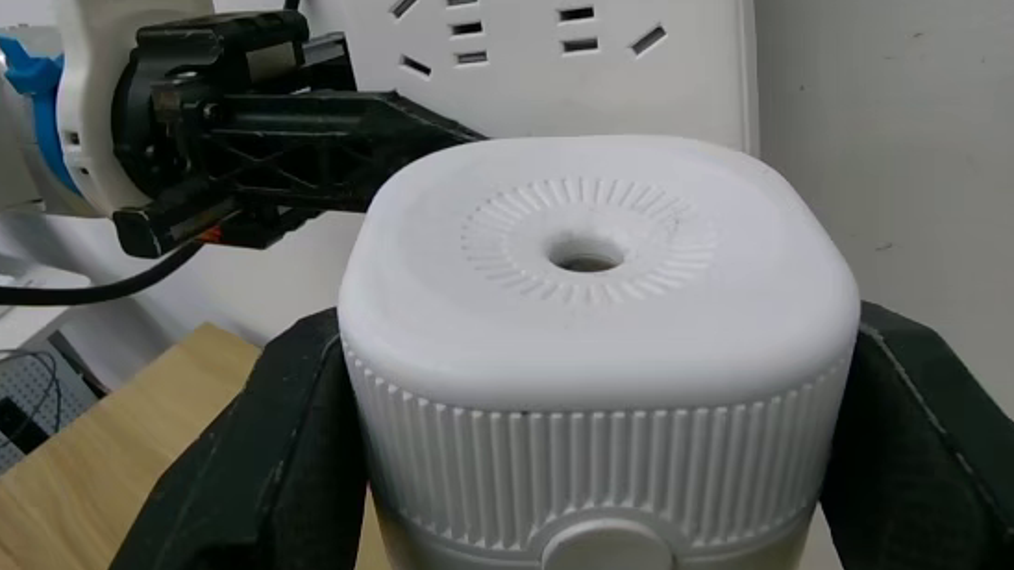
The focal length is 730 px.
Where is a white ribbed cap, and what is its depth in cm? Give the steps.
Pixel: (600, 332)
Endpoints: (358, 392), (840, 392)
Span in pixels = 840 - 358 = 482 px
Actual span: about 4.9 cm
Depth = focal length * actual span / span in pixels = 730 * 4.9 / 482 = 7.4 cm
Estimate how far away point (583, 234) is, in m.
0.09
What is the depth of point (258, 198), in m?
0.17
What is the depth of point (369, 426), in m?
0.08
